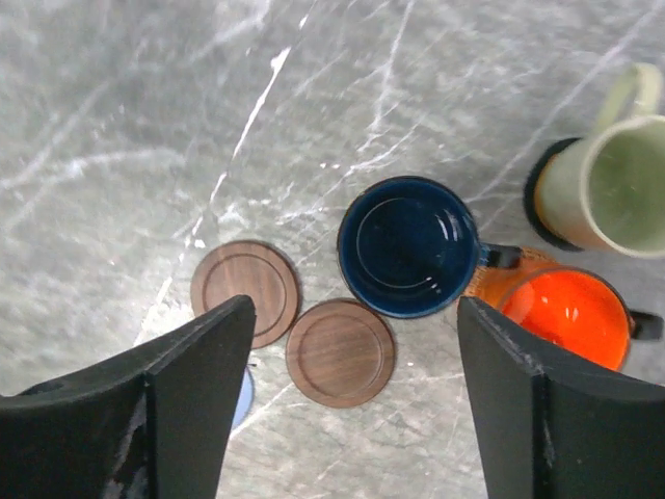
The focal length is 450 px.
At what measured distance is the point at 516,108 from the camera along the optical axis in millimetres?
353

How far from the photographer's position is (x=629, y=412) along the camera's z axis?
4.7 centimetres

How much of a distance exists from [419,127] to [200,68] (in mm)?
186

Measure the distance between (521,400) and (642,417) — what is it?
0.039 meters

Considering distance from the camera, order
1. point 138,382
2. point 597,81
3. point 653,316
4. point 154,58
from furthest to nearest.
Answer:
point 154,58 → point 597,81 → point 653,316 → point 138,382

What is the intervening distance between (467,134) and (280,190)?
6.30 inches

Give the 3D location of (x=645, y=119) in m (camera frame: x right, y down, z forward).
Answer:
(0.194, -0.081, 0.260)

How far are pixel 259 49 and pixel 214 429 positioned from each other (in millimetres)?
331

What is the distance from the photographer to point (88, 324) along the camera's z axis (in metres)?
0.401

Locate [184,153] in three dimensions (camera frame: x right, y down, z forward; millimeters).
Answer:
(-121, -80, 384)

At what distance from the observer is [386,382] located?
1.215ft

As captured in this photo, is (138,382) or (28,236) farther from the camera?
(28,236)

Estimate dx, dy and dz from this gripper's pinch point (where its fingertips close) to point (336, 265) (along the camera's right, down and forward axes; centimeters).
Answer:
(-0.4, -0.5, 22.7)

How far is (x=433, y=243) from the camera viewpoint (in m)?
0.346

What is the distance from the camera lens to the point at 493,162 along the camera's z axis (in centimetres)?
35.7

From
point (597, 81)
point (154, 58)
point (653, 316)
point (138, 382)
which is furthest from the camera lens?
point (154, 58)

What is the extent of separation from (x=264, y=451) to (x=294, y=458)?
27 millimetres

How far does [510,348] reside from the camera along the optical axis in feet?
0.301

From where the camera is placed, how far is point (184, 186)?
1.265 feet

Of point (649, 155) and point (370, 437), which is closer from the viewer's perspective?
point (649, 155)

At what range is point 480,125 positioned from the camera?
1.171ft

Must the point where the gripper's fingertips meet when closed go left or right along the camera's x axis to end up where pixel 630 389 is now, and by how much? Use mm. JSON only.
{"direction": "right", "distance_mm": 38}

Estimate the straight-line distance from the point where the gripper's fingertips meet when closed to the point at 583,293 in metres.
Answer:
0.195

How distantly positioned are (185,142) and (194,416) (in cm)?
31.9

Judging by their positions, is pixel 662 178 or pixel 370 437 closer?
pixel 662 178

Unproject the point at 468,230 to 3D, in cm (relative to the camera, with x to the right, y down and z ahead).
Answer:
(8.5, -1.2, 27.4)

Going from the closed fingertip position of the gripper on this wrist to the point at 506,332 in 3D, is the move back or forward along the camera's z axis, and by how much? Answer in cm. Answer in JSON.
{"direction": "back", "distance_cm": 4.7}
